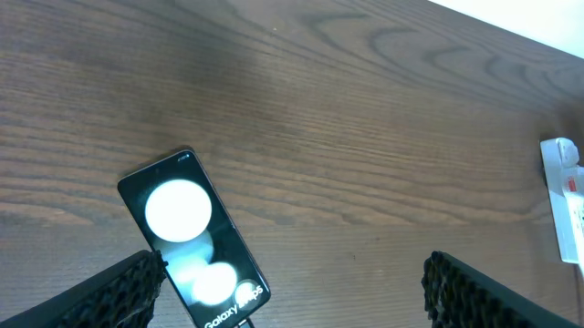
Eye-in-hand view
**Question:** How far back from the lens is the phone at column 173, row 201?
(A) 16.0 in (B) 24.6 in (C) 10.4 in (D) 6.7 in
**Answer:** (C) 10.4 in

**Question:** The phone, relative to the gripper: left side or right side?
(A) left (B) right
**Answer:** (A) left

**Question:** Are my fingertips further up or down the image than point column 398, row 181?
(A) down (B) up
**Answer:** (A) down

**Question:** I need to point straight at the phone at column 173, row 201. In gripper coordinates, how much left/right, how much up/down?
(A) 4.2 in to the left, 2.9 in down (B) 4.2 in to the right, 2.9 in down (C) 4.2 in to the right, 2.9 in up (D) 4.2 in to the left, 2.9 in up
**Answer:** (A) 4.2 in to the left, 2.9 in down

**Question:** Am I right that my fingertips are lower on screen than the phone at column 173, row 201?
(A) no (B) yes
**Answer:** (B) yes

